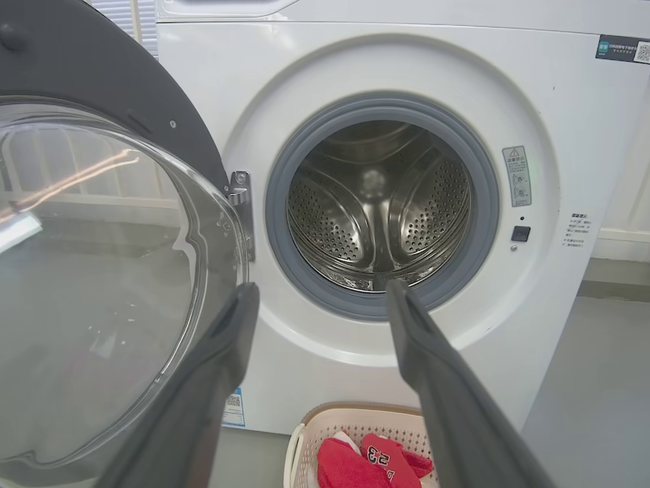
Looking at this photo, what's the depth of the surface at (7, 370) in cm?
Answer: I'd say 21.3 cm.
Looking at this photo, what's the depth of the surface at (363, 199) in cm?
Answer: I'd say 85.3 cm.
Looking at this photo, what's the depth of the surface at (237, 274) in cm?
Answer: I'd say 36.6 cm.
Looking at this photo, what's the depth of the surface at (177, 294) in cm?
Answer: I'd say 36.6 cm.
Looking at this photo, what's the depth of the surface at (105, 363) in cm?
Answer: I'd say 29.5 cm.
